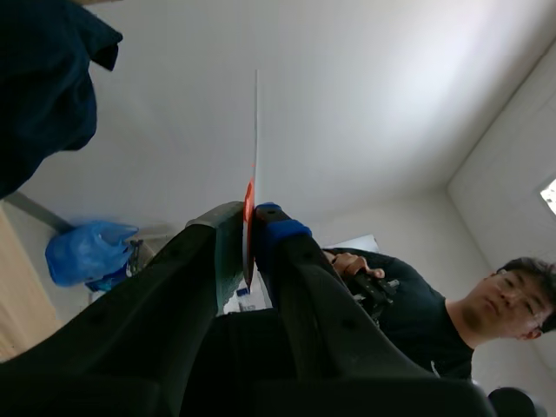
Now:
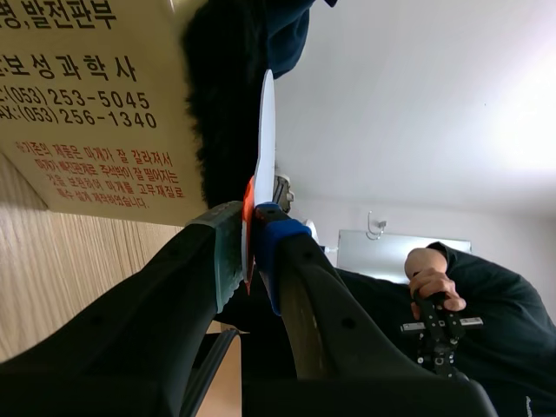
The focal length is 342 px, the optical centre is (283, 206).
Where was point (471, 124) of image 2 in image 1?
[322, 134]
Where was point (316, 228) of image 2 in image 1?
hidden
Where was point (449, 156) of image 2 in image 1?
[319, 167]
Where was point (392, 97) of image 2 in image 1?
[244, 132]
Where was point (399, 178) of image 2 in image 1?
[287, 200]
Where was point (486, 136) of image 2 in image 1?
[340, 140]
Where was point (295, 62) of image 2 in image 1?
[93, 127]
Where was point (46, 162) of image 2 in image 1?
out of view
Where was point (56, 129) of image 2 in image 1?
out of view
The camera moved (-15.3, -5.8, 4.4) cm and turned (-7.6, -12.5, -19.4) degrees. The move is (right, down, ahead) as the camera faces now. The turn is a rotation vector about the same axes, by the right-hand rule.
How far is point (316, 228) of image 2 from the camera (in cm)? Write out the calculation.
In image 1: hidden, so can't triangulate
Estimated depth: about 250.3 cm
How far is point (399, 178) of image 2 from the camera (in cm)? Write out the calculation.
In image 1: (287, 200)
Lens distortion: small
Without the rotation = (287, 200) rotated by (7.6, 12.5, 19.4) degrees = (372, 169)
Shift in x = 372 - 399 = -27 px
Pixels from centre = 372 - 283 = 89 px
Depth = (focal length * move right - pixels from centre * move ahead) / shift = (342 * (-15.3) - 89 * 4.4) / (-27) = (-5232.6 - 391.6) / (-27) = -5624.2 / (-27) = 208.3 cm
